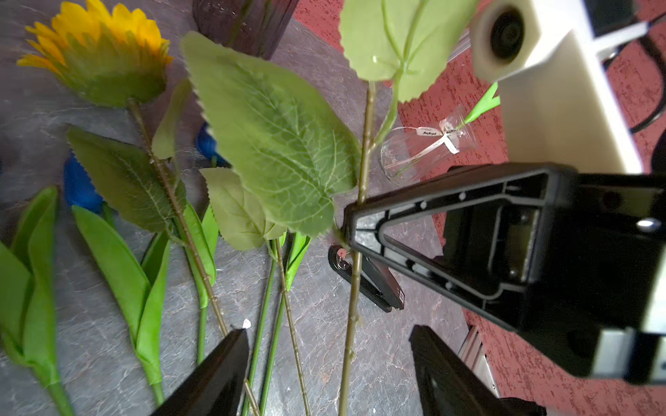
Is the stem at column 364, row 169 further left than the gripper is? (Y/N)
N

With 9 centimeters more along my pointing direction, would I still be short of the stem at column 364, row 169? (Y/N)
N

